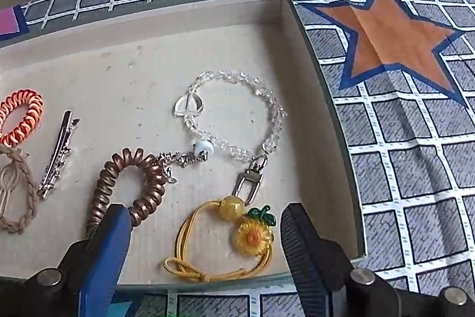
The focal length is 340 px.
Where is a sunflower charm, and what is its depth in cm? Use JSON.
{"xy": [254, 236], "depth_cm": 16.5}
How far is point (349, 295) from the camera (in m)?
0.071
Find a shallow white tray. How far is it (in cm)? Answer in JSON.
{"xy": [120, 73], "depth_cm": 26.1}
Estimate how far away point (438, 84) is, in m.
0.210
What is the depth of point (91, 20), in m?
0.268
